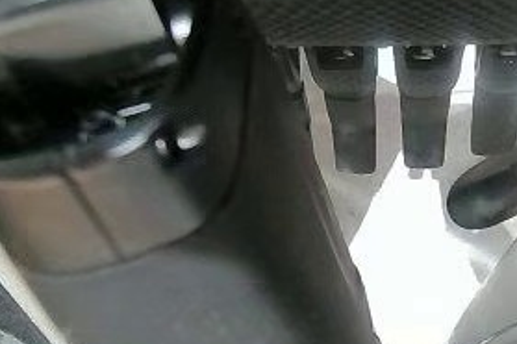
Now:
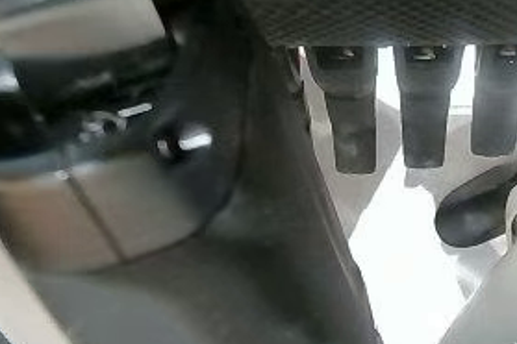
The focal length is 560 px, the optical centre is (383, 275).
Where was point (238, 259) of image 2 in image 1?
on the gripper
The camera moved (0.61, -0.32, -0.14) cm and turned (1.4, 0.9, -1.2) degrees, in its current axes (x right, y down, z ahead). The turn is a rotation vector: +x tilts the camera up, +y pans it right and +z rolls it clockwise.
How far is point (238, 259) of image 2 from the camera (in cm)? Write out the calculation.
In image 1: it moves with the camera, so can't triangulate
Depth: about 5.6 cm
